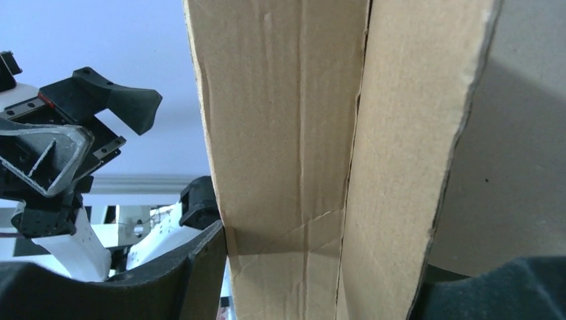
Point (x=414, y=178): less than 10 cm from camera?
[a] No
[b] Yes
[b]
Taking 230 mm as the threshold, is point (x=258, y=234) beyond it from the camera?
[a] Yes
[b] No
[b]
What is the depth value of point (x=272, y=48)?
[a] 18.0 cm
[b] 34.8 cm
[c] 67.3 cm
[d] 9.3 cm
[d]
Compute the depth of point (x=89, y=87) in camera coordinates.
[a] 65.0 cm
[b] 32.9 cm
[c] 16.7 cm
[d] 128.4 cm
[b]
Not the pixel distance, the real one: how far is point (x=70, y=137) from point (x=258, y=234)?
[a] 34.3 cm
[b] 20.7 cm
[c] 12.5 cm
[b]
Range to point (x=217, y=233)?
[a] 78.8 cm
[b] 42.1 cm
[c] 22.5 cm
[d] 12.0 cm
[d]
